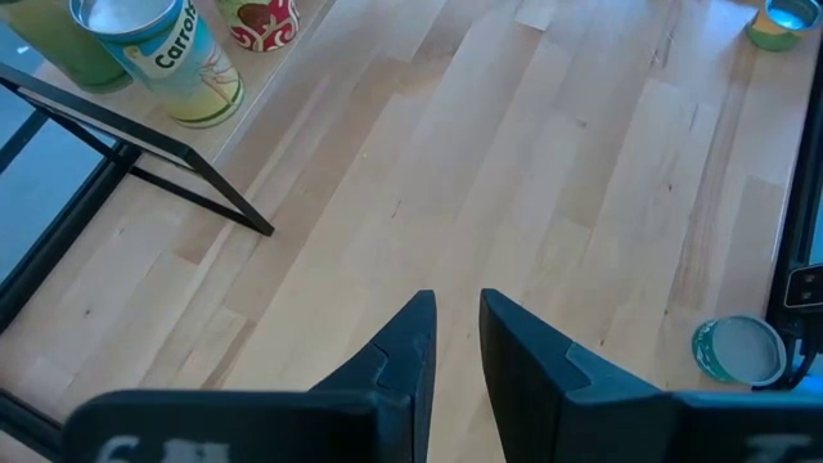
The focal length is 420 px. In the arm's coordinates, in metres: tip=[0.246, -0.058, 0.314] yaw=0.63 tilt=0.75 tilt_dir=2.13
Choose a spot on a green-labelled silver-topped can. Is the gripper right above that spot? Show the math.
Green-labelled silver-topped can: pixel (95, 66)
Where the gripper would land: (407, 382)
Offset right in the image ≈ -0.256 m
Offset up in the image ≈ 0.228 m
Image right, in the arm's axes = (cos(yaw), sin(yaw)) = (cos(0.63), sin(0.63)) = (0.808, 0.589)
Image up, in the arm's axes = (-sin(yaw), cos(yaw)) = (-0.589, 0.808)
Move = offset right × image right + offset up × image up = -0.256 × (0.808, 0.589) + 0.228 × (-0.589, 0.808) = (-0.341, 0.033) m
New position = tip + move = (0.246, -0.058) + (-0.341, 0.033) = (-0.095, -0.025) m
Distance to move = √((-0.341)² + 0.033²) = 0.343 m
Lined up (within 0.02 m)? 0.343 ≥ 0.02, so no
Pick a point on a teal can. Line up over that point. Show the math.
Teal can: pixel (738, 349)
Where the gripper would land: (407, 382)
Offset right in the image ≈ 0.308 m
Offset up in the image ≈ 0.024 m
Image right, in the arm's axes = (cos(yaw), sin(yaw)) = (cos(0.63), sin(0.63)) = (0.808, 0.589)
Image up, in the arm's axes = (-sin(yaw), cos(yaw)) = (-0.589, 0.808)
Move = offset right × image right + offset up × image up = 0.308 × (0.808, 0.589) + 0.024 × (-0.589, 0.808) = (0.235, 0.201) m
New position = tip + move = (0.246, -0.058) + (0.235, 0.201) = (0.481, 0.143) m
Distance to move = √(0.235² + 0.201²) = 0.309 m
Lined up to begin with (within 0.02 m)? 0.309 ≥ 0.02, so no
